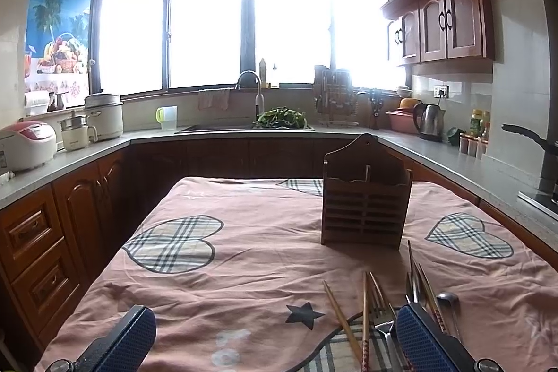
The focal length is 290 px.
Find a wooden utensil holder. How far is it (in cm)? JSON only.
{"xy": [368, 186], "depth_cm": 44.1}
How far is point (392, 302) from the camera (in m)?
0.345
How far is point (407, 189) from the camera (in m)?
0.432
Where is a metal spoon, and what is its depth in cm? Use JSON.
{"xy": [447, 296], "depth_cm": 33.1}
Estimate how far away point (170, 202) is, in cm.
66.3
